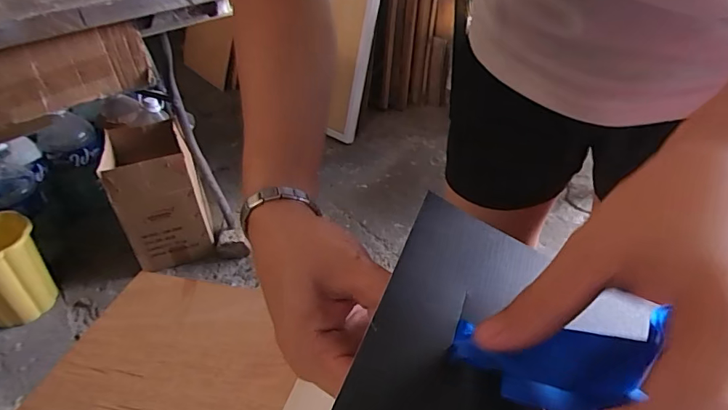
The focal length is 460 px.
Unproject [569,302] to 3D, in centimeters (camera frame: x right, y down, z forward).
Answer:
(8.0, 3.8, 17.7)

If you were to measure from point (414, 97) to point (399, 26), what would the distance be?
314mm

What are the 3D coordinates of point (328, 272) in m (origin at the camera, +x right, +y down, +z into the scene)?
(-0.018, 0.034, 0.225)

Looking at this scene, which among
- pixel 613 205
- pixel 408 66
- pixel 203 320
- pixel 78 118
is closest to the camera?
pixel 613 205

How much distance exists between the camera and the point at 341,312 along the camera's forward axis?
22.9cm

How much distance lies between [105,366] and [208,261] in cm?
120.2

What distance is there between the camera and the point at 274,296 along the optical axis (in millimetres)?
237

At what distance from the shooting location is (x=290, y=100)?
318mm

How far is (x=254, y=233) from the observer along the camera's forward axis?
27.0 cm

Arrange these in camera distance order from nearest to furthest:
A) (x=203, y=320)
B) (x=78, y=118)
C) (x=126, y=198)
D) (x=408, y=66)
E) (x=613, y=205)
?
(x=613, y=205)
(x=203, y=320)
(x=126, y=198)
(x=78, y=118)
(x=408, y=66)

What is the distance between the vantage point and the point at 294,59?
13.18 inches

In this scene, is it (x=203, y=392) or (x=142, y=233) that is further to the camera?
(x=142, y=233)

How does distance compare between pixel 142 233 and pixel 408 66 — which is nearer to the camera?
pixel 142 233

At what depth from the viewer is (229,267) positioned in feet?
4.612

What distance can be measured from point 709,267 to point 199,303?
29.4cm

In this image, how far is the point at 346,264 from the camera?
227 millimetres

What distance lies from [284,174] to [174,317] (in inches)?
5.25

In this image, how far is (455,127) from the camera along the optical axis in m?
0.532

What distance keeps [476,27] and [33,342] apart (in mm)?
1372

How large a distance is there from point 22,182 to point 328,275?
1.516 meters

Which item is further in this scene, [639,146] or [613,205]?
[639,146]

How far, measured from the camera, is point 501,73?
1.502 ft

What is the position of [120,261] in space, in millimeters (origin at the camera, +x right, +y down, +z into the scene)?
(-800, 185, 1500)
